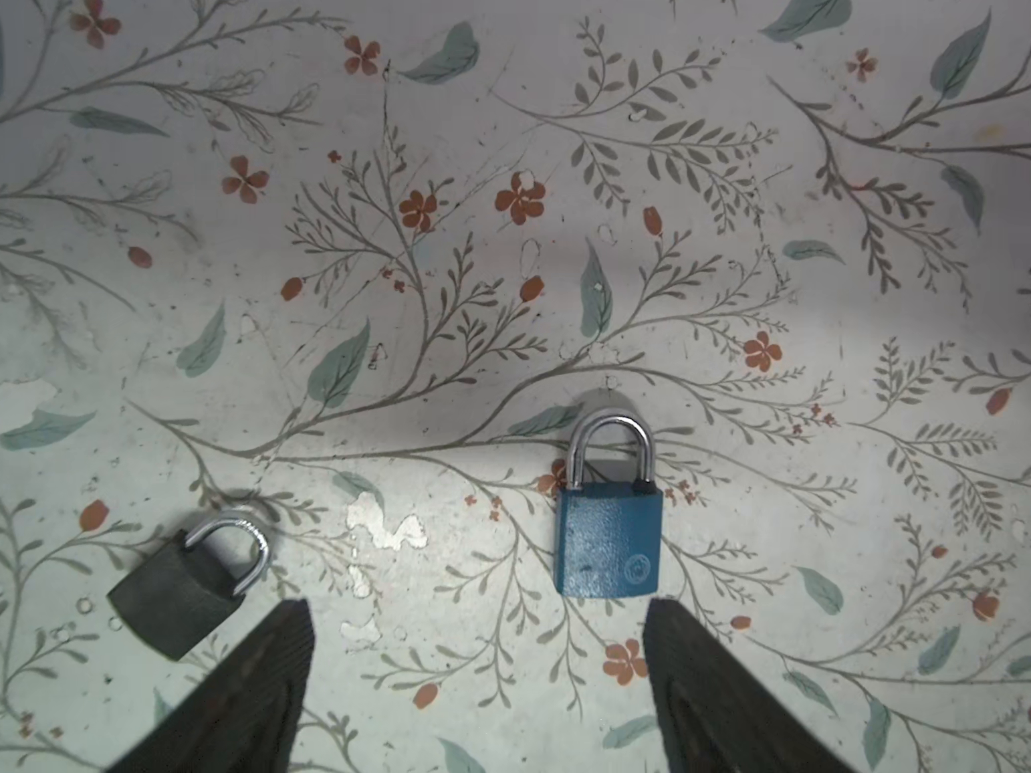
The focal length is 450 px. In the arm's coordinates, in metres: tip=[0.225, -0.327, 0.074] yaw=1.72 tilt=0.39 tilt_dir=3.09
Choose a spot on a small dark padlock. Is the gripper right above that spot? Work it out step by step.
Small dark padlock: pixel (175, 598)
Spot straight below the gripper: (458, 498)
Error right in the picture ~ -0.093 m
Error up in the picture ~ -0.024 m
Picture right, in the arm's axes = (cos(yaw), sin(yaw)) = (cos(1.72), sin(1.72)) = (-0.149, 0.989)
Picture up, in the arm's axes = (-sin(yaw), cos(yaw)) = (-0.989, -0.149)
Move = error right * picture right + error up * picture up = -0.093 * (-0.149, 0.989) + (-0.024) * (-0.989, -0.149) = (0.038, -0.088) m
New position = tip + move = (0.225, -0.327) + (0.038, -0.088) = (0.263, -0.415) m
Length of the move = sqrt(0.038**2 + (-0.088)**2) = 0.096 m
Lined up (within 0.02 m)? 0.096 >= 0.02, so no
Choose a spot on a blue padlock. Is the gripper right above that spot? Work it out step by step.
Blue padlock: pixel (612, 512)
Spot straight below the gripper: (458, 498)
Error right in the picture ~ 0.053 m
Error up in the picture ~ -0.001 m
Picture right, in the arm's axes = (cos(yaw), sin(yaw)) = (cos(1.72), sin(1.72)) = (-0.149, 0.989)
Picture up, in the arm's axes = (-sin(yaw), cos(yaw)) = (-0.989, -0.149)
Move = error right * picture right + error up * picture up = 0.053 * (-0.149, 0.989) + (-0.001) * (-0.989, -0.149) = (-0.007, 0.053) m
New position = tip + move = (0.225, -0.327) + (-0.007, 0.053) = (0.218, -0.274) m
Length of the move = sqrt((-0.007)**2 + 0.053**2) = 0.053 m
Lined up (within 0.02 m)? 0.053 >= 0.02, so no
